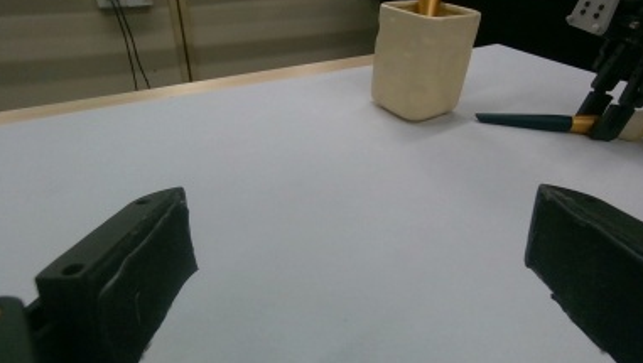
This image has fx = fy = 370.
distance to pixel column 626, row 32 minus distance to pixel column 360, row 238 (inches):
4
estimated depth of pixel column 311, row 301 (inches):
8
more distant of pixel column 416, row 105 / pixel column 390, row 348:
pixel column 416, row 105
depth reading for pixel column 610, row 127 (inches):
14
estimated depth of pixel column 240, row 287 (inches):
8
